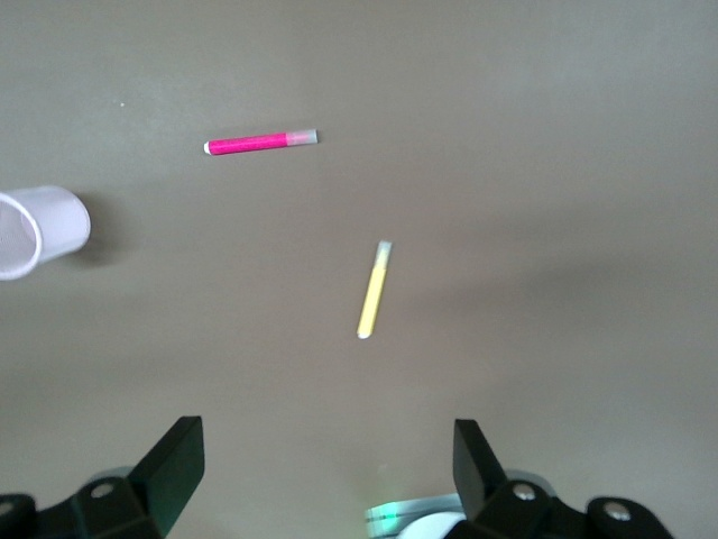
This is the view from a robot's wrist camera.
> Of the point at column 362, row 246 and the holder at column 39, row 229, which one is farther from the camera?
point at column 362, row 246
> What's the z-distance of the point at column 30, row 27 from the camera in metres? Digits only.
0.478
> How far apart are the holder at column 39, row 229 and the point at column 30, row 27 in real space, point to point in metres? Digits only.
0.232
